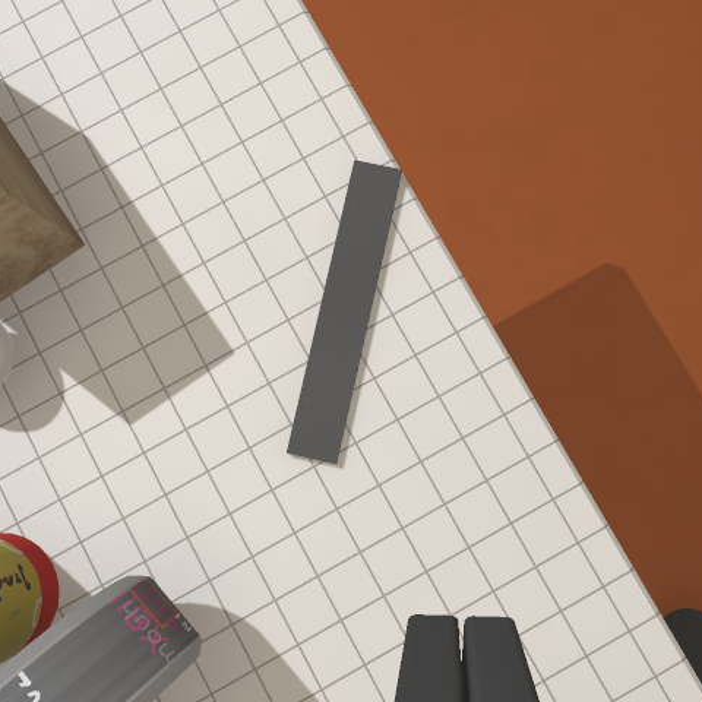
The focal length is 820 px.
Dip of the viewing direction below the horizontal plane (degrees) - 82°
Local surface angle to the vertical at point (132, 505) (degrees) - 90°
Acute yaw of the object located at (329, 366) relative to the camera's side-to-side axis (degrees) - 77°
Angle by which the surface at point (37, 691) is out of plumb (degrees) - 67°
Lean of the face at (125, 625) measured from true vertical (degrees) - 29°
